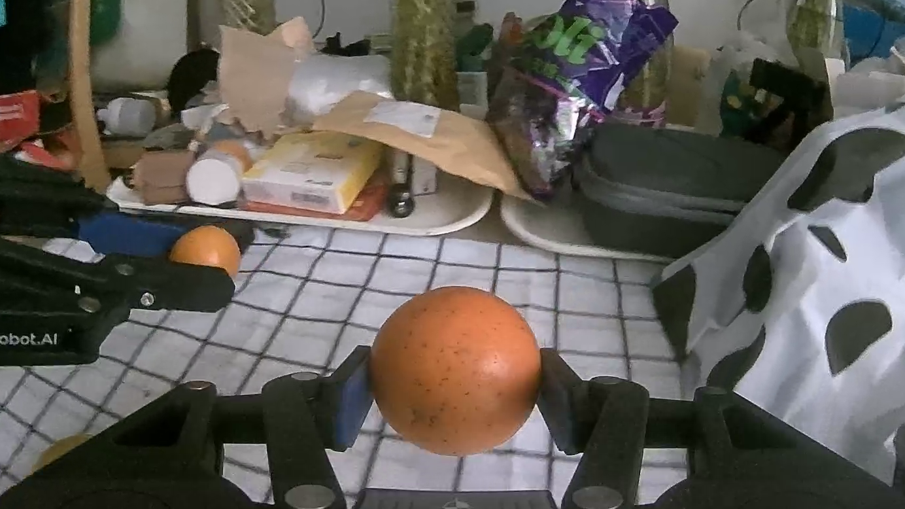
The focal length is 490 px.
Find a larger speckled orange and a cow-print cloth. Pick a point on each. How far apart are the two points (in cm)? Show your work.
Larger speckled orange: pixel (454, 368), depth ~ 11.2 cm
Cow-print cloth: pixel (854, 281), depth ~ 21.2 cm
Offset across the image ~ 23.0 cm
Depth offset = 21.2 - 11.2 = 10.0 cm
Straight-line distance = sqrt(offset across the image**2 + depth offset**2) = sqrt(23.0**2 + 10.0**2) = 25.1 cm
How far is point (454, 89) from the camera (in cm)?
51.1
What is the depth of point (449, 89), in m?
0.51
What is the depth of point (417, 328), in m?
0.12
